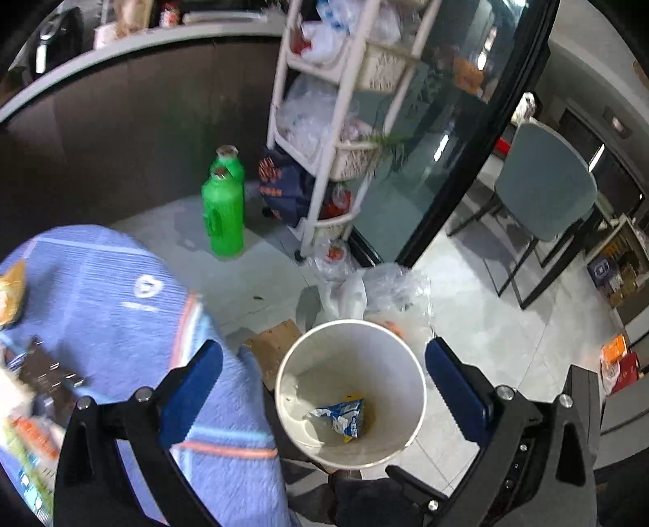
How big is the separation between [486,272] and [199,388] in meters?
1.492

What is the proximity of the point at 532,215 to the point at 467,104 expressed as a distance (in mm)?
796

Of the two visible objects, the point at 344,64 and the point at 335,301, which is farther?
the point at 335,301

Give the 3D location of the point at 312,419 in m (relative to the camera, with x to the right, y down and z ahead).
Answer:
(-0.022, 0.292, 0.406)

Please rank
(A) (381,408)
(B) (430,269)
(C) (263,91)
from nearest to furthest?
(A) (381,408) → (C) (263,91) → (B) (430,269)

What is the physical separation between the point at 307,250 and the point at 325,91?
55.5 cm

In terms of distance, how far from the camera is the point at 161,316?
0.595 feet

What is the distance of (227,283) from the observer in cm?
84.0

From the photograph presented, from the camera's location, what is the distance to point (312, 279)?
928mm

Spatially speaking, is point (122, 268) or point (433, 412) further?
point (433, 412)

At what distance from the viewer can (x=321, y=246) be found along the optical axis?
91.4cm

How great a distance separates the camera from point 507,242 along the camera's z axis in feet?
4.840

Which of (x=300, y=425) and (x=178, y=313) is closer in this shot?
(x=178, y=313)

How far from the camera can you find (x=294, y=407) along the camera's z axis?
1.335 feet

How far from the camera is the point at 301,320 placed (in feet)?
2.693

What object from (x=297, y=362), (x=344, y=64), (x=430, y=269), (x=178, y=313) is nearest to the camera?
(x=178, y=313)

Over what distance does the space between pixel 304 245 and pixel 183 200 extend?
0.637m

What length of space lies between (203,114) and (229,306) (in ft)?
2.370

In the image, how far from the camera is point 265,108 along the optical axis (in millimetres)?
880

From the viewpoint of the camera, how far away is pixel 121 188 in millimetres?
732

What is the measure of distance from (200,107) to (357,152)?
0.619 metres

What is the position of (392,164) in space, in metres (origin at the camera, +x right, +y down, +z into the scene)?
(0.218, -0.320, 0.743)

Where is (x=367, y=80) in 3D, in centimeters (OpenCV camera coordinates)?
(9.8, -42.5, 46.4)
